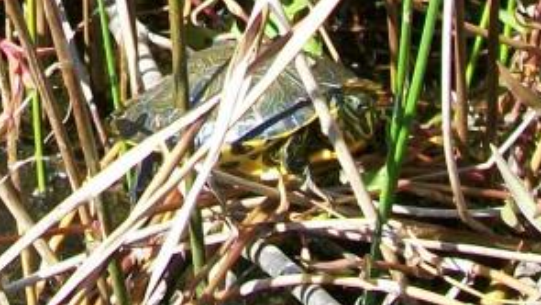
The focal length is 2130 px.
<question>Determine the distance from the turtle shell at (264, 112) to the spot at pixel (307, 248). In cm, please. A rough figure will do. Tell me briefly.</question>
<answer>Approximately 14 centimeters.</answer>
<question>Tell me the distance from the viewpoint to the turtle shell. In cm, please. A rough figure will do. Tell me briefly.</question>
<answer>Looks like 156 centimeters.</answer>
<question>Say the depth of the spot at pixel (510, 285). In cm, please. A rough figure will do. Tell me briefly.</question>
<answer>Roughly 139 centimeters from the viewpoint.</answer>
<question>Estimate how far from the lens the spot at pixel (307, 248) is. In cm, please. A rough figure will do. Tell me briefly.</question>
<answer>145 centimeters, roughly.</answer>
<question>Say the depth of the spot at pixel (457, 237). In cm, please. A rough figure will do. Answer in a sentence.</question>
<answer>I'd estimate 143 centimeters.</answer>
<question>Distance from camera to the spot at pixel (261, 247): does it exceed 260 centimeters? Write 1 for yes and 0 for no.</question>
<answer>0</answer>
<question>Not the pixel distance, the real one: how far is the spot at pixel (261, 247) from the spot at pixel (457, 237), in cm? A rough figure will do. Tell me briefly.</question>
<answer>Just about 13 centimeters.</answer>
